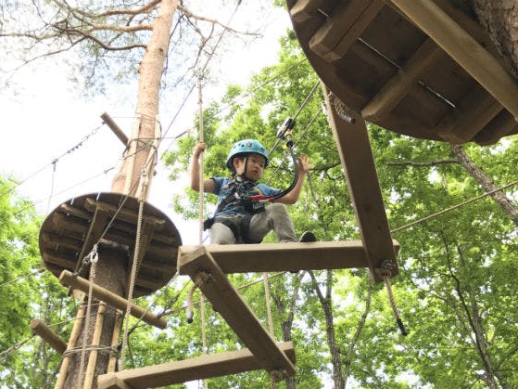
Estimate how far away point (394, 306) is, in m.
2.73
